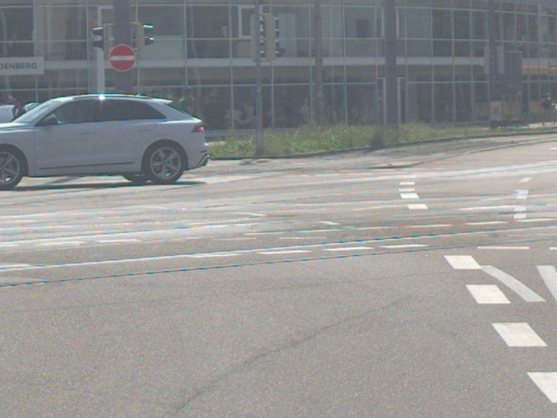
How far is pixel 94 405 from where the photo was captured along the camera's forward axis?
512 inches

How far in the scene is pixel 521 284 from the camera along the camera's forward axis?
2034 cm

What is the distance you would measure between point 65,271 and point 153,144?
2398cm

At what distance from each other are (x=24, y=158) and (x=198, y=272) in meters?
23.9

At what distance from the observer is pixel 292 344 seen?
16.1 m

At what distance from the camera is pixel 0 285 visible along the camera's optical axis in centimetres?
2020

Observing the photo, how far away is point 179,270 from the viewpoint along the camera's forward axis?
852 inches

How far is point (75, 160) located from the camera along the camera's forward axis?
4518cm

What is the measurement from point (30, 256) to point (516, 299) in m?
6.49

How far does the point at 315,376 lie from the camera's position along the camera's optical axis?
14.4 m

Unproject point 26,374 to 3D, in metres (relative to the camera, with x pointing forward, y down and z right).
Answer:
(14.35, 0.94, -1.44)

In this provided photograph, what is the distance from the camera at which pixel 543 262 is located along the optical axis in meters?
22.3

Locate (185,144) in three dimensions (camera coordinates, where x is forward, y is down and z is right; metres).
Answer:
(45.85, -1.16, -1.70)

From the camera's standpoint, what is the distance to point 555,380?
46.5 feet

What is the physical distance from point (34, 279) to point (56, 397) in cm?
771

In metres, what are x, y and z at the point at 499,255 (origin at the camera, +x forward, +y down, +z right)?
(23.26, 0.43, 2.04)
